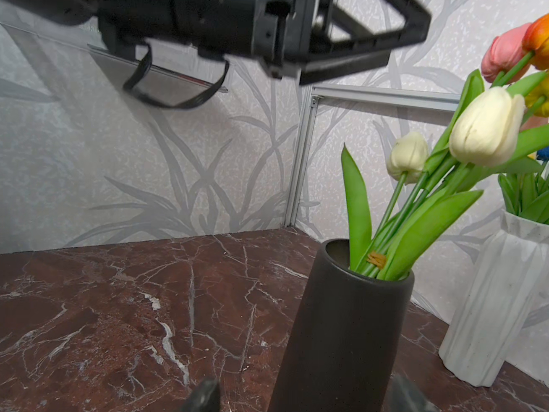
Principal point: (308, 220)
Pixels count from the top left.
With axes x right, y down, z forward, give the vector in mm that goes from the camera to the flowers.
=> [108, -56, 167]
